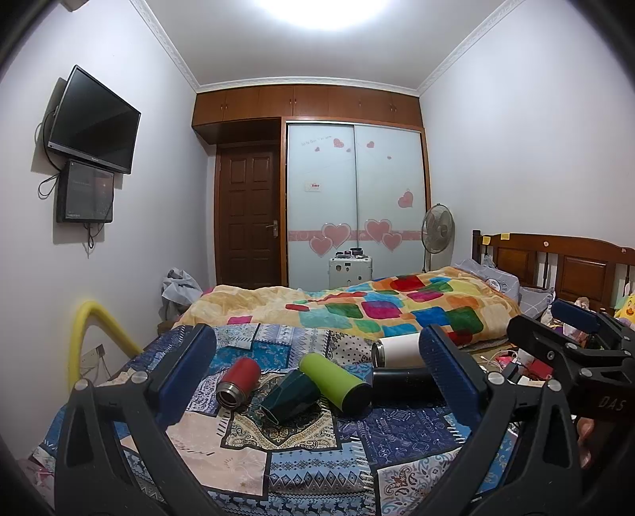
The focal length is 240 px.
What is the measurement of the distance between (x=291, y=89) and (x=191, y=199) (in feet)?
5.227

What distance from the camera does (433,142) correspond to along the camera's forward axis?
215.8cm

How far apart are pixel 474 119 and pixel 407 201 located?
1.130 m

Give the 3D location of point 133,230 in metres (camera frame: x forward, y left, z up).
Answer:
(1.308, 1.259, 0.176)

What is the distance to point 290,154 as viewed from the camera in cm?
227.5

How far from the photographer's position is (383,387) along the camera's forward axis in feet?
1.196

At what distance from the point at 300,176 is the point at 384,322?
1806 mm

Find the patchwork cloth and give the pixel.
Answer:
[278,468]

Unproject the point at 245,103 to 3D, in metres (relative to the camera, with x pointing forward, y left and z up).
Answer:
(2.131, 0.765, 1.606)

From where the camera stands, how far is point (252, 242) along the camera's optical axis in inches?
114.90

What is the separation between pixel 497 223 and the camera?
4.572 ft

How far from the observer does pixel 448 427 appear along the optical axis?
27.5 centimetres

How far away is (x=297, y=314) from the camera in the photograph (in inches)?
33.29

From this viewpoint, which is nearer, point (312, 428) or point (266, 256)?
point (312, 428)

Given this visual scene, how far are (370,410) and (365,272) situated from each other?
1.703m

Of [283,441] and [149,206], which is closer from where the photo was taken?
[283,441]

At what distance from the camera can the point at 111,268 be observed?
3.492 feet

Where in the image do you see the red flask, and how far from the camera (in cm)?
[239,381], 37.7 cm

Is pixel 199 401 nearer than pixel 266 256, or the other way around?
pixel 199 401
